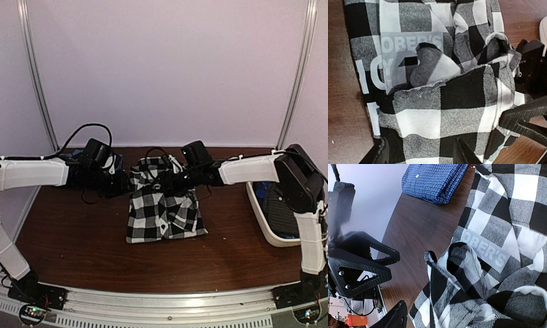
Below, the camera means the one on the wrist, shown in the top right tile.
<question>Is the checked shirt @ (431,57) left or right of the gripper, and by how much, in cm? Tell me briefly.</question>
<answer>I'd say 0.9 cm to the right.</answer>
<question>Determine the axial distance between the fingertips and the checked shirt @ (431,57). Answer in cm. Tell me briefly.</question>
<answer>Looks like 8.6 cm.</answer>
